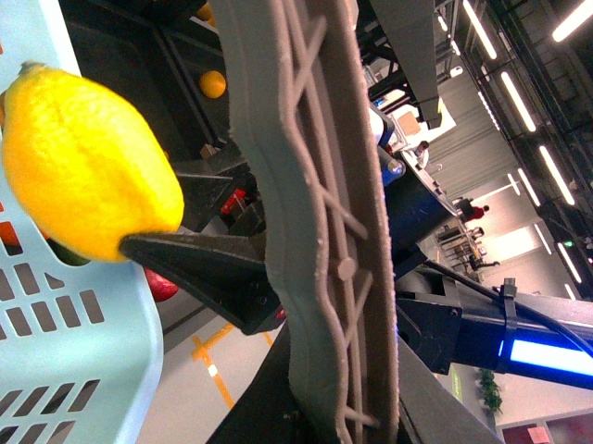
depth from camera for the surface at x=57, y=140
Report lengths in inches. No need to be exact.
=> Depth: 5 inches.
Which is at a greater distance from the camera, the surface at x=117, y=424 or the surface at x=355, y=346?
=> Probably the surface at x=117, y=424.
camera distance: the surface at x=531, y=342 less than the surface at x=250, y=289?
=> nope
